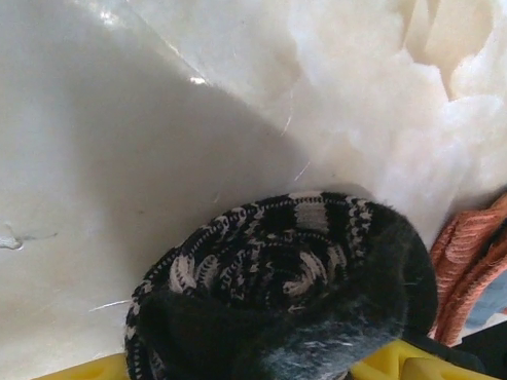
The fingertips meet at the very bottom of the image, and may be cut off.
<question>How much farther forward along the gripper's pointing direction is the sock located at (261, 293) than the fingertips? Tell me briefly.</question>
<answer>Estimated 0.7 inches.</answer>
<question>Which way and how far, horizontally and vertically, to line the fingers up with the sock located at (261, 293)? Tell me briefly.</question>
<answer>Just 0.1 inches to the left and 0.4 inches up.</answer>
